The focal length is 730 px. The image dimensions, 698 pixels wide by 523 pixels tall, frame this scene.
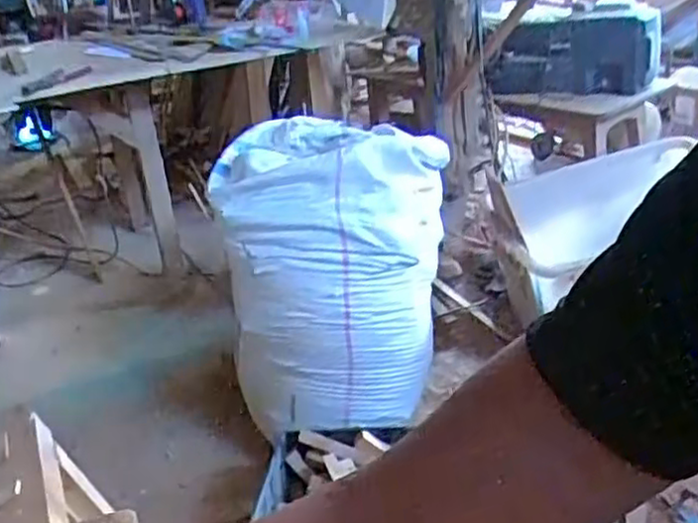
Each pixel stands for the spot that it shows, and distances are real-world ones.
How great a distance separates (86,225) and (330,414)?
4.925 ft

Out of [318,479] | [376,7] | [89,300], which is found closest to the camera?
[318,479]

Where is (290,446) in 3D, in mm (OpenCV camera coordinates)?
(-116, 363, 1438)

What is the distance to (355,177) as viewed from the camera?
1.368 meters

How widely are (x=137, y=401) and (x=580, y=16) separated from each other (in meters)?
1.540

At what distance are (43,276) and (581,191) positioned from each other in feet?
5.519

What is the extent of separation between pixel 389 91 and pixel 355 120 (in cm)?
24.8

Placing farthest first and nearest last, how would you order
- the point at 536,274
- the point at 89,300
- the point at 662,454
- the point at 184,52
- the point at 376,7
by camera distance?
the point at 376,7, the point at 89,300, the point at 184,52, the point at 536,274, the point at 662,454

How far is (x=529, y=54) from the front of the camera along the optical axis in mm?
2007

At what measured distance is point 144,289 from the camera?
2240mm

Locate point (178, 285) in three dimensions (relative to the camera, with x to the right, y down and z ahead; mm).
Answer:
(-506, 72, 2172)

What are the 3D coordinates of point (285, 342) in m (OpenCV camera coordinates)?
(-0.127, 0.160, 1.447)

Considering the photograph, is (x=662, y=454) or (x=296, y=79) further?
(x=296, y=79)

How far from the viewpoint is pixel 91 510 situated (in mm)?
966

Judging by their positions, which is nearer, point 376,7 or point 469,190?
point 469,190

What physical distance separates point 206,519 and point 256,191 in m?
0.679

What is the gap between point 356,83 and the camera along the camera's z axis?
107.66 inches

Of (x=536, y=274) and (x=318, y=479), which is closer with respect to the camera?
(x=318, y=479)

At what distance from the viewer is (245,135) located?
58.54 inches

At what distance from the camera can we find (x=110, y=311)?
2191mm

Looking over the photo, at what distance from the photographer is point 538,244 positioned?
1.902 meters

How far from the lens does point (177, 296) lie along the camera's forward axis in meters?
2.186

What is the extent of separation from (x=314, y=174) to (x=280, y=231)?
124mm
